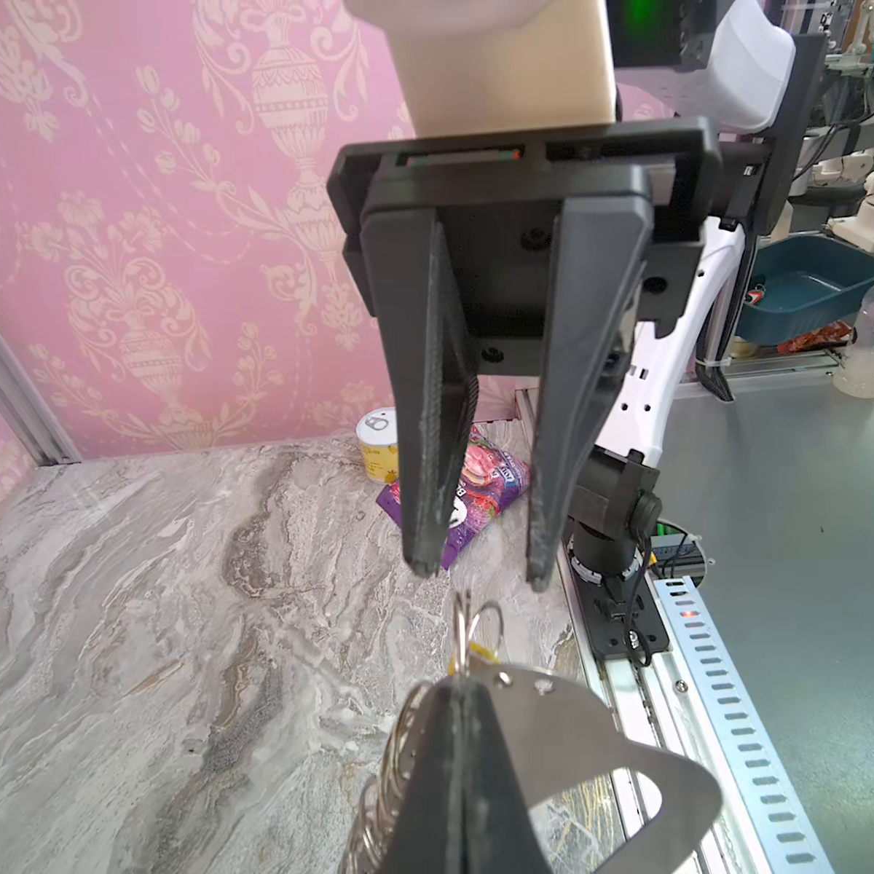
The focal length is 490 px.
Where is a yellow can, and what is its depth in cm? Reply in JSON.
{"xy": [379, 423], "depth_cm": 63.0}
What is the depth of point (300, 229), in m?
0.619
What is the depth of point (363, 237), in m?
0.122
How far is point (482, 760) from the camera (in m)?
0.073
